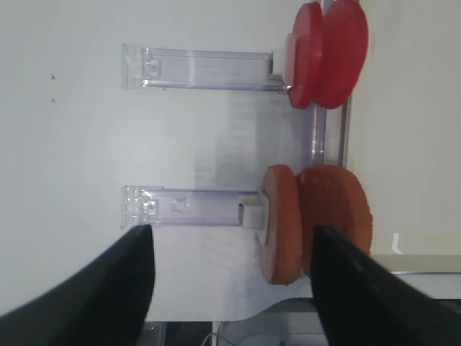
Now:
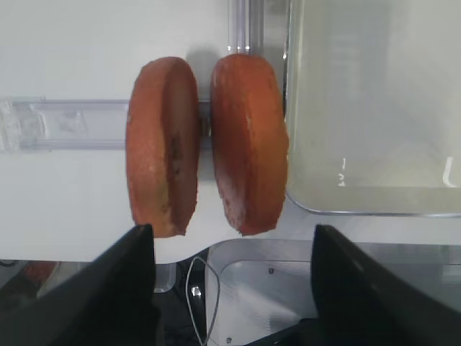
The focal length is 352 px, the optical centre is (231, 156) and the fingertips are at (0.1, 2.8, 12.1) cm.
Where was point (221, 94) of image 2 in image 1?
[312, 188]
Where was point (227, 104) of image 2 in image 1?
[322, 195]
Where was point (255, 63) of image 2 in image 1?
[344, 170]
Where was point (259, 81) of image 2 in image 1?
[353, 183]
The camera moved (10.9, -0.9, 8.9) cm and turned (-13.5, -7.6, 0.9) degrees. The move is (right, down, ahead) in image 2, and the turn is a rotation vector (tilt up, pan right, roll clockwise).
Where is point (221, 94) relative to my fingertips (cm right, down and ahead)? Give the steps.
In image 1: (312, 188)
Lens distortion: small
With the camera's turn undone = (312, 188) rotated by (13.5, 7.6, -0.9) degrees = (364, 102)
Shift in x = 364 - 221 = 143 px
Pixels from centre = 364 - 231 = 133 px
Depth = (focal length · move right - pixels from centre · move ahead) / shift = (352 · 10.9 - 133 · 8.9) / 143 = (3836.8 - 1183.7) / 143 = 2653.1 / 143 = 18.6 cm
Right of the camera = (x - centre x) · depth / focal length = (221 - 231) · 18.6 / 352 = -0.5 cm
Down from the camera = (y - centre y) · depth / focal length = (94 - 156) · 18.6 / 352 = -3.3 cm
Offset = (right, down, depth) - fingertips = (-0.5, -3.3, 18.6) - (0.1, 2.8, 12.1) = (-0.6, -6.1, 6.5) cm
Between the fingers? no
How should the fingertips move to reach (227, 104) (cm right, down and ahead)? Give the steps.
In image 1: (322, 195)
Lens distortion: small
With the camera's turn undone = (322, 195) rotated by (13.5, 7.6, -0.9) degrees = (374, 110)
Shift in x = 374 - 227 = 147 px
Pixels from centre = 374 - 231 = 143 px
Depth = (focal length · move right - pixels from centre · move ahead) / shift = (352 · 10.9 - 143 · 8.9) / 147 = (3836.8 - 1272.7) / 147 = 2564.1 / 147 = 17.4 cm
Right of the camera = (x - centre x) · depth / focal length = (227 - 231) · 17.4 / 352 = -0.2 cm
Down from the camera = (y - centre y) · depth / focal length = (104 - 156) · 17.4 / 352 = -2.6 cm
Offset = (right, down, depth) - fingertips = (-0.2, -2.6, 17.4) - (0.1, 2.8, 12.1) = (-0.3, -5.4, 5.3) cm
Between the fingers? no
